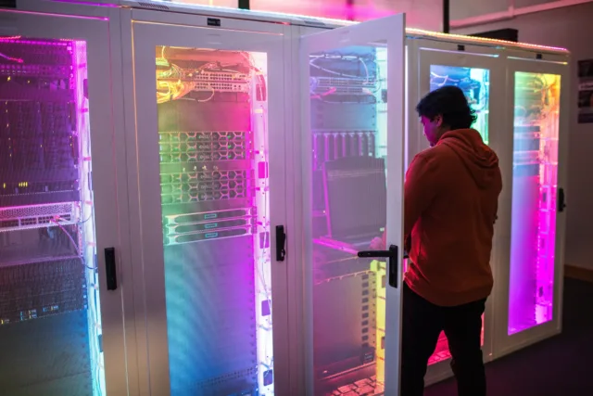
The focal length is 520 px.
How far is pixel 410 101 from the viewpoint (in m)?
2.90

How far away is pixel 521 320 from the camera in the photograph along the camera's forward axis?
12.6 ft

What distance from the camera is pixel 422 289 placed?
2117 millimetres

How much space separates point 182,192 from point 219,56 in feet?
2.12

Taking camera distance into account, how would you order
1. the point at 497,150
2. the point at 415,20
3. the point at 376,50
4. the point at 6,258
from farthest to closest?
the point at 415,20 > the point at 497,150 > the point at 376,50 > the point at 6,258

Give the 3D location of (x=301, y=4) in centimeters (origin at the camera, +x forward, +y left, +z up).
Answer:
(329, -3, 123)

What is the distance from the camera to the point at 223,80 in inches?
94.6

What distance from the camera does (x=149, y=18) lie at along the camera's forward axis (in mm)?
2109

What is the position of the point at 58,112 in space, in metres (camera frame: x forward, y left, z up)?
(2.01, 0.92, 0.33)

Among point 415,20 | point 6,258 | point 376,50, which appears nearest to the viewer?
point 6,258

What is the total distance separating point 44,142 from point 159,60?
23.4 inches

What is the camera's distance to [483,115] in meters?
3.33

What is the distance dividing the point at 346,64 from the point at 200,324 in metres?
1.43

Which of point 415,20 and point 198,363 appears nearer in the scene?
point 198,363

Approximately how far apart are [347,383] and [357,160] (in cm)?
119

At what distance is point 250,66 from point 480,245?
131 cm

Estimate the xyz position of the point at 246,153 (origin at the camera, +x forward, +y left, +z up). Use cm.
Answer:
(248, 24, 21)

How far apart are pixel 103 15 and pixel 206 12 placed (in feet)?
1.44

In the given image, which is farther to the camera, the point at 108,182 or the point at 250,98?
the point at 250,98

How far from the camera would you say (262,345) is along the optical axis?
2676mm

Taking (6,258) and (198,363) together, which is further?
(198,363)

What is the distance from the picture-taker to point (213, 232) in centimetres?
244

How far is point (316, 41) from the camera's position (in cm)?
239
